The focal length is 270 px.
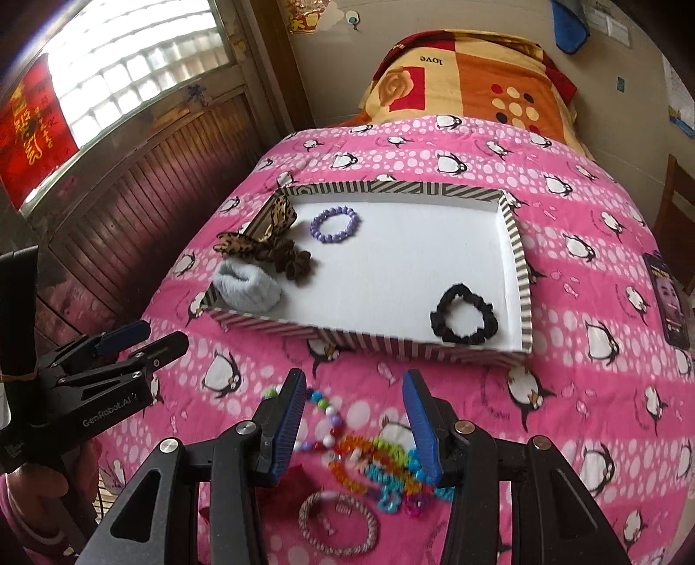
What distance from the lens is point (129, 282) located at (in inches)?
15.91

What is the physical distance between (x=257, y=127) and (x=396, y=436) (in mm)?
819

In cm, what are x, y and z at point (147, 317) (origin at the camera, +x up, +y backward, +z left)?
(-1.5, -33.3, 31.6)

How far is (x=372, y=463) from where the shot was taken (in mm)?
183

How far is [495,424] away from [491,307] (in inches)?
4.19

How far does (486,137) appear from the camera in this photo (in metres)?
0.384

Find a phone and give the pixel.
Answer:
[668,299]

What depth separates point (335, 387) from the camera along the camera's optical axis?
8.94 inches

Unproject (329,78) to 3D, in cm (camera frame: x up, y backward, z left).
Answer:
(73.5, -62.0, 6.4)

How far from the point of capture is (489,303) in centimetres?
22.6

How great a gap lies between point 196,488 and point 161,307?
14.39 inches

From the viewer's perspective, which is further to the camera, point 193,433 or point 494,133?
point 494,133

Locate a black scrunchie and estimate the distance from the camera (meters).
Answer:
[463,320], 0.235 meters

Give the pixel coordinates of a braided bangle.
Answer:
[339, 525]

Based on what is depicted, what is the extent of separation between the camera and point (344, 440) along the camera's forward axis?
19.3cm

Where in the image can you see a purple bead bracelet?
[335,224]

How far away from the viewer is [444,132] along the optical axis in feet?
1.352

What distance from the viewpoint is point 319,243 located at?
1.088 feet

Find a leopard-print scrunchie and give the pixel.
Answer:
(269, 244)

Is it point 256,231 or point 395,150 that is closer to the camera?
point 256,231

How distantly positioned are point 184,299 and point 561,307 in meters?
0.477

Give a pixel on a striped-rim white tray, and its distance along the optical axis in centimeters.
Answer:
[519,268], 22.3 centimeters

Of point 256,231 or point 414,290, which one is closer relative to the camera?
point 414,290
